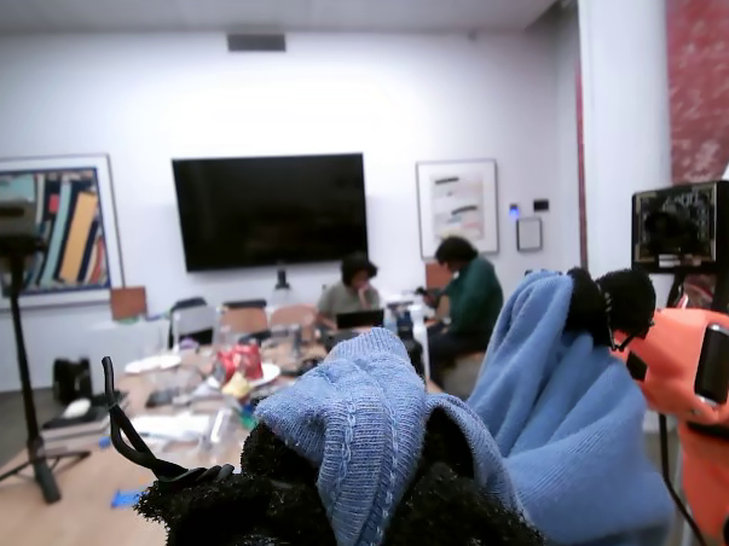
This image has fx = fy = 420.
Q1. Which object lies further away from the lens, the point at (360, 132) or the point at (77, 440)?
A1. The point at (360, 132)

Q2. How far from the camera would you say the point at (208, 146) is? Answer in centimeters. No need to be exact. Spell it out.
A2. Three hundred eighty-one centimetres

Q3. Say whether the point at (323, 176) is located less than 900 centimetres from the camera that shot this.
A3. Yes

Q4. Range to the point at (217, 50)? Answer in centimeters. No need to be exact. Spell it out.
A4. Three hundred seventy-six centimetres

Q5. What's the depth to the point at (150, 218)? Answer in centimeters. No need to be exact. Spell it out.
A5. Three hundred eighty-one centimetres

